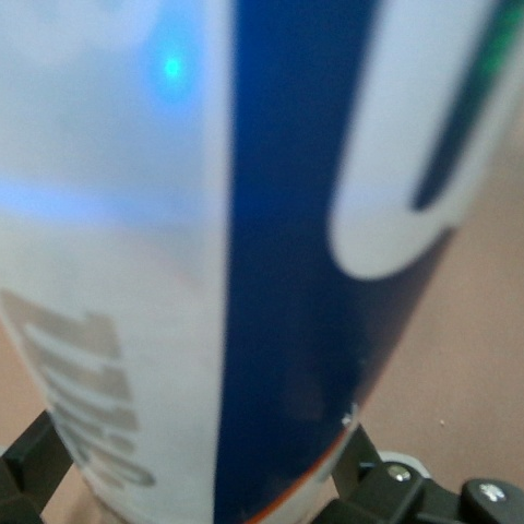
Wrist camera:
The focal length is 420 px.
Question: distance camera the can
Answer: Approx. 5.1 inches

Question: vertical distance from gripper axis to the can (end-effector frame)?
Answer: Up by 3.3 inches

